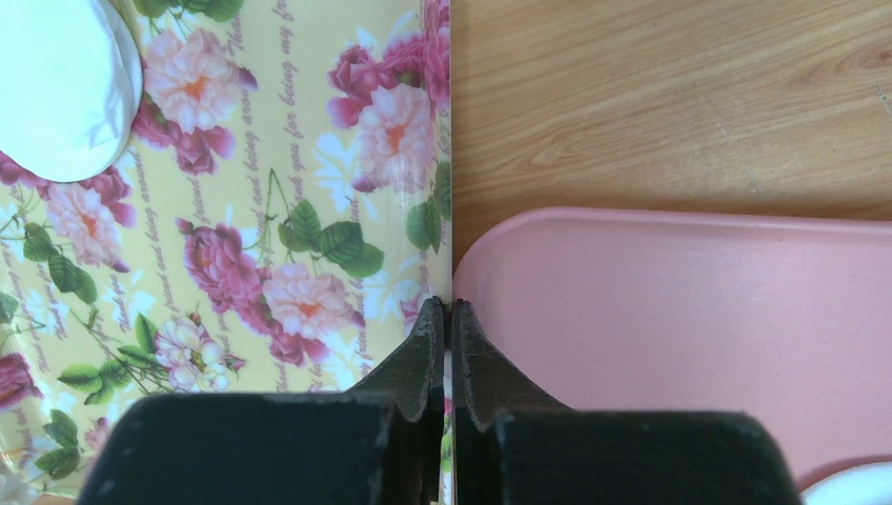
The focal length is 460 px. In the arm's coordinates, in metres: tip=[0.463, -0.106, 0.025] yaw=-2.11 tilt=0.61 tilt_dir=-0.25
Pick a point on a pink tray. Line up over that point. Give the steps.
Pink tray: at (670, 310)
Going straight down, the gripper lands at: (454, 300)
Error right in the picture: about 0.072 m
Error up in the picture: about 0.001 m
Picture right, in the arm's axes = (cos(yaw), sin(yaw)) = (cos(-2.11), sin(-2.11)) = (-0.513, -0.858)
Picture up, in the arm's axes = (-sin(yaw), cos(yaw)) = (0.858, -0.513)
Move = error right * picture right + error up * picture up = 0.072 * (-0.513, -0.858) + 0.001 * (0.858, -0.513) = (-0.036, -0.062) m
New position = tip + move = (0.463, -0.106) + (-0.036, -0.062) = (0.427, -0.168) m
Distance to move = sqrt((-0.036)^2 + (-0.062)^2) = 0.072 m
Lined up to begin with (within 0.02 m)? 0.072 >= 0.02, so no
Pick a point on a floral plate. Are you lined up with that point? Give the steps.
Floral plate: at (230, 267)
Going straight down, the gripper lands at: (454, 300)
Error right in the picture: about -0.082 m
Error up in the picture: about 0.007 m
Picture right, in the arm's axes = (cos(yaw), sin(yaw)) = (cos(-2.11), sin(-2.11)) = (-0.513, -0.858)
Picture up, in the arm's axes = (-sin(yaw), cos(yaw)) = (0.858, -0.513)
Move = error right * picture right + error up * picture up = -0.082 * (-0.513, -0.858) + 0.007 * (0.858, -0.513) = (0.048, 0.067) m
New position = tip + move = (0.463, -0.106) + (0.048, 0.067) = (0.511, -0.039) m
Distance to move = sqrt(0.048^2 + 0.067^2) = 0.082 m
Lined up (within 0.02 m)? 0.082 >= 0.02, so no
